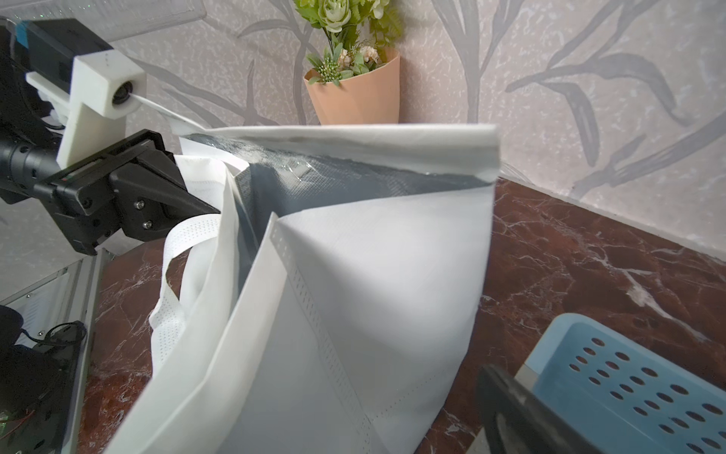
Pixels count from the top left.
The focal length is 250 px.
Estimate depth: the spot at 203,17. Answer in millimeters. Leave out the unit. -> 523
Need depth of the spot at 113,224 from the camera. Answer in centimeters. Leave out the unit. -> 21.4
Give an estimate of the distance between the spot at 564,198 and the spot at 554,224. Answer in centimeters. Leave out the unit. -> 7.3
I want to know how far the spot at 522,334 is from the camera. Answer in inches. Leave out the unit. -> 11.2
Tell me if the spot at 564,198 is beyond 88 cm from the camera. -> No.
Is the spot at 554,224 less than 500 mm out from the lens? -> Yes.
